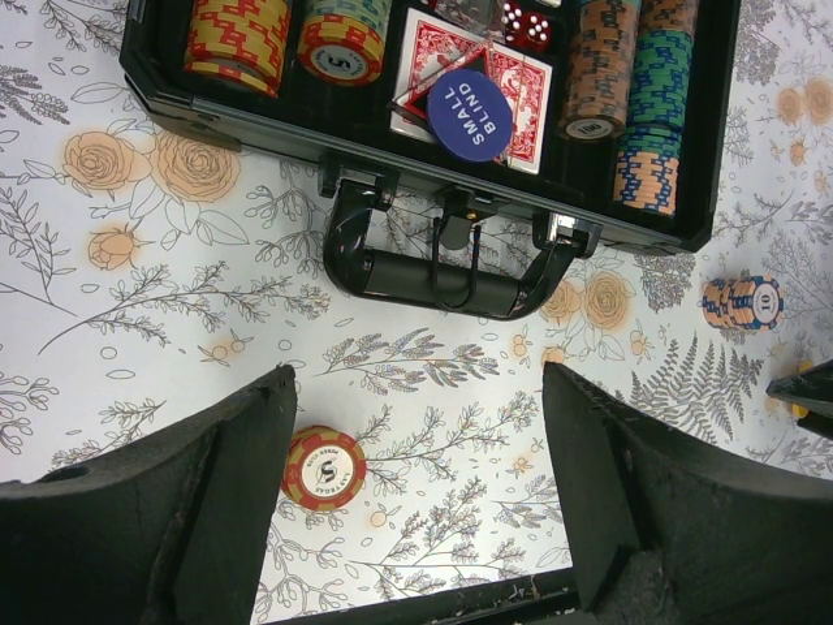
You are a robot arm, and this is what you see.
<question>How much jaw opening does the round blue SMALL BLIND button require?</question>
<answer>47 mm wide.</answer>
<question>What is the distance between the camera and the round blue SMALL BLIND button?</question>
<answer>It's 254 mm away.</answer>
